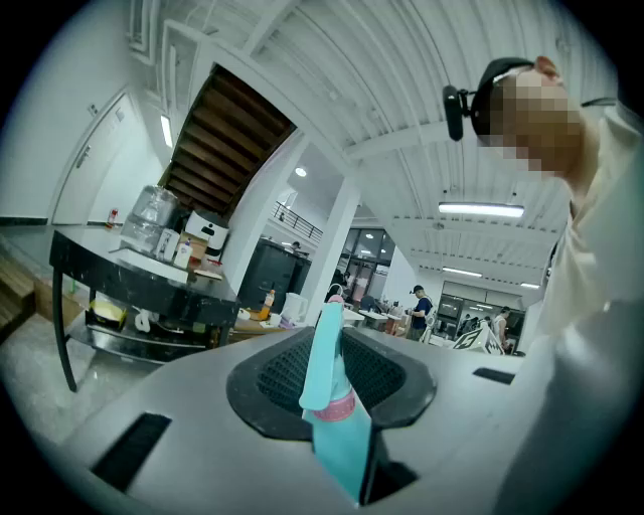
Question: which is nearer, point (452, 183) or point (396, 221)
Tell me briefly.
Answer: point (452, 183)

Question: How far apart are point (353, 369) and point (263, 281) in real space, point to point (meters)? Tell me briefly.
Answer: Best guess: 1.74 m.

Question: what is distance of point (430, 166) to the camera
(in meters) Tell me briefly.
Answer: Approximately 1.51 m.

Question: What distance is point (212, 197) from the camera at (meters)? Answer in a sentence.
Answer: It's roughly 2.35 m from the lens.

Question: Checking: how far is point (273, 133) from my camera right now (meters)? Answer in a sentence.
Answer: It's 1.66 m away.

